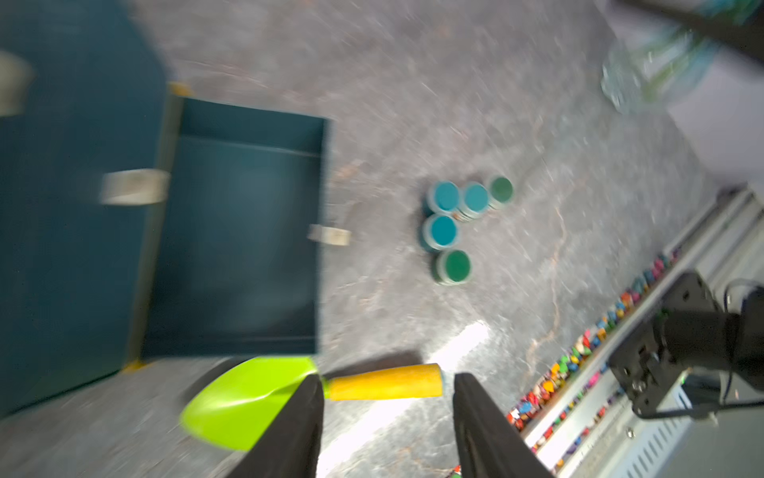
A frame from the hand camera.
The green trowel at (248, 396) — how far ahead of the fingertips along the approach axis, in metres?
0.08 metres
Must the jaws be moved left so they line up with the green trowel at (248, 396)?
yes
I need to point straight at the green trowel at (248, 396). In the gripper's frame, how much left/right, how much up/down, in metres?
left 0.11 metres, then down 0.13 metres
